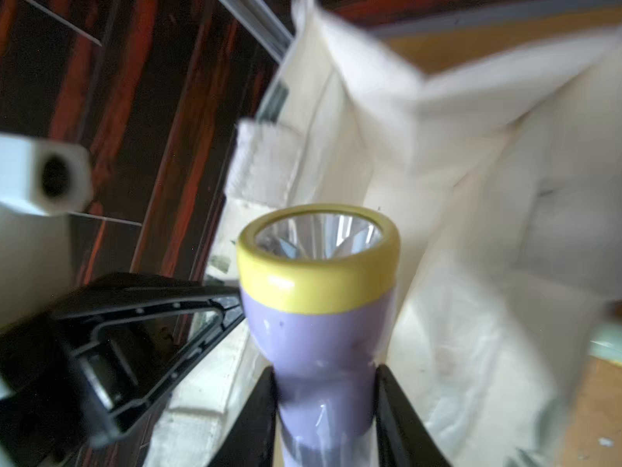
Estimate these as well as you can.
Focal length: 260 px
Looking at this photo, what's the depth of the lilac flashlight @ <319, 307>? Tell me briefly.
0.063m, roughly.
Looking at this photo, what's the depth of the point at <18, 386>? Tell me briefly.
0.099m, roughly.
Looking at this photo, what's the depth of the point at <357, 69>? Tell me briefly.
0.130m, roughly.
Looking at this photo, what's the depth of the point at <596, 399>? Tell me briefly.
0.225m, roughly.
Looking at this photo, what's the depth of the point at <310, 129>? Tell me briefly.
0.141m, roughly.
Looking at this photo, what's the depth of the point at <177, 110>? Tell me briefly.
0.451m, roughly.
